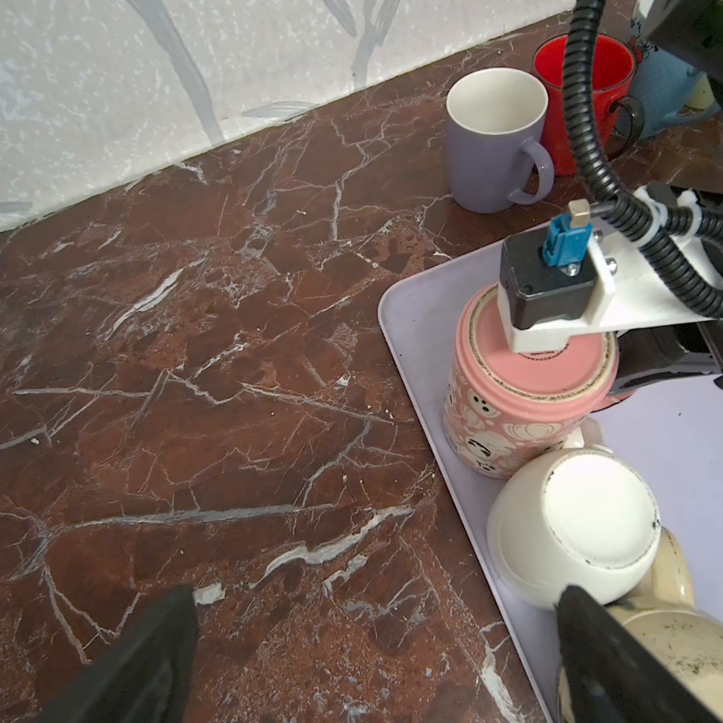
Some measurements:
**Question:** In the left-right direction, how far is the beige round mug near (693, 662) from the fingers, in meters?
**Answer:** Roughly 0.139 m right for the beige round mug near (693, 662).

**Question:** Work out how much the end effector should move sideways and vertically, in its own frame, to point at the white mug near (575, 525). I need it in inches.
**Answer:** The in-plane displacement from the gripper axis to the white mug near (575, 525) amounts to 3.7 in right and 2.4 in down.

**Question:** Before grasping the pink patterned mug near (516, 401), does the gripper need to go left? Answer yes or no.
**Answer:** No.

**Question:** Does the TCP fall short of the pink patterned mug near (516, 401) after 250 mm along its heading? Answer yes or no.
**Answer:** No.

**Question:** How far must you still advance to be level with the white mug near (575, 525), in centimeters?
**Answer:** 8.3 cm forward.

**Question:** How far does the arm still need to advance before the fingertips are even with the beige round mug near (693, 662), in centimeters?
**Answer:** Close to 4.9 cm.

